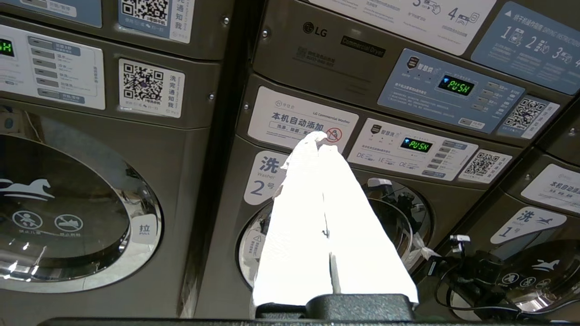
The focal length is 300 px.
Query: Pixel [36, 59] to pixel [409, 207], how far in meters?
Result: The 3D distance between pixel [36, 59] and pixel [409, 207] comes to 0.795 m.
Query: Find the depth of pixel [177, 61]. Report lengths in meters.
Result: In camera coordinates, pixel [177, 61] has a depth of 0.466 m.
Query: what is distance of pixel [472, 180] to the camera
Report lengths in meters.
Result: Looking through the camera, pixel [472, 180] is about 0.697 m away.
Query: Out of pixel [36, 59] and pixel [409, 207], which one is the farther away?
Result: Comparing pixel [36, 59] with pixel [409, 207], the object at greater depth is pixel [409, 207].
Query: Camera-wise, pixel [88, 291] or pixel [185, 207], which is closer?
Result: Of pixel [88, 291] and pixel [185, 207], nearest the camera position is pixel [185, 207].
Query: Estimate the camera's range to pixel [215, 98]. Report lengths in meters.
Result: Pixel [215, 98] sits 0.549 m from the camera.
